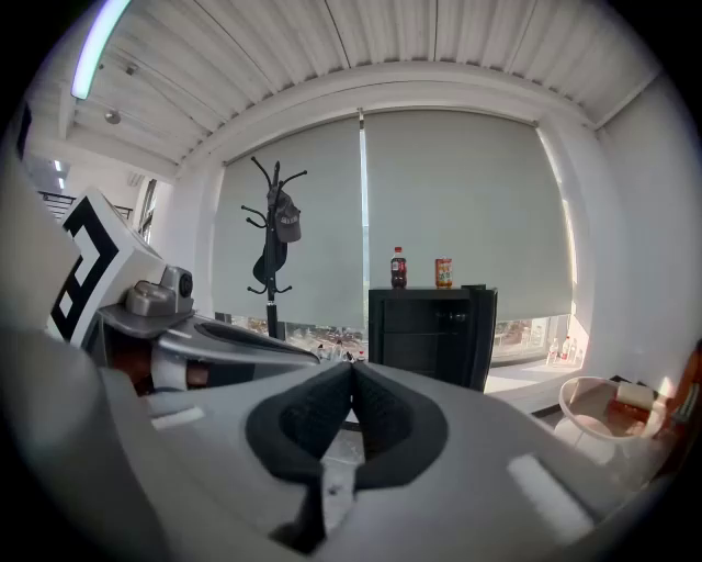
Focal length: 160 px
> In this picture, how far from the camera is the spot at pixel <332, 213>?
I'd estimate 3.9 feet.
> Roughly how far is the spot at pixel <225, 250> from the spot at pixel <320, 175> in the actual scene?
About 4.2 feet.
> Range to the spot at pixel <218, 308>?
It's about 5.1 feet away.
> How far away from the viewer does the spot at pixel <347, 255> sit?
I'd estimate 3.8 feet.
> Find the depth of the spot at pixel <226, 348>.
0.3 feet, roughly.
